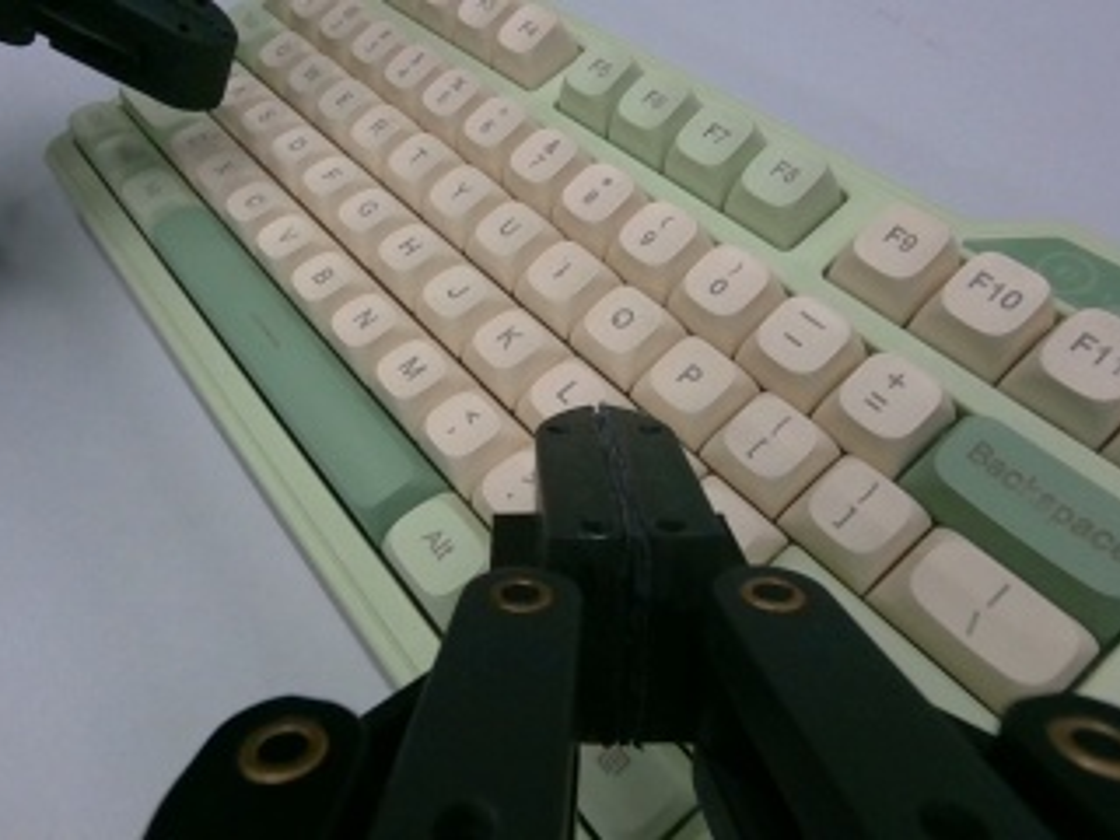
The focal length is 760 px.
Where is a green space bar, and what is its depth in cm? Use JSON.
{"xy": [379, 474], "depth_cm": 14.8}
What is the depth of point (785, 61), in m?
0.231
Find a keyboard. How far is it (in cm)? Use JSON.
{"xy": [477, 232], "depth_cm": 17.3}
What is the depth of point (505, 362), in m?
0.153
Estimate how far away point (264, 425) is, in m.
0.166
